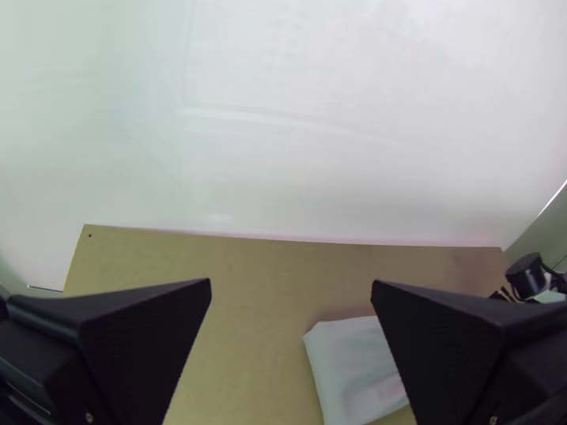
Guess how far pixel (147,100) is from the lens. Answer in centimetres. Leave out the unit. 31.8
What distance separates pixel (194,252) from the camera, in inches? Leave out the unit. 18.8
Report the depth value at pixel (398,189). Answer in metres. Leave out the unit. 0.513
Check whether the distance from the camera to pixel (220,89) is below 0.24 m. no
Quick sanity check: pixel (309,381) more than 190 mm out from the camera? yes
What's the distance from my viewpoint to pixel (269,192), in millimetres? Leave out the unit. 475
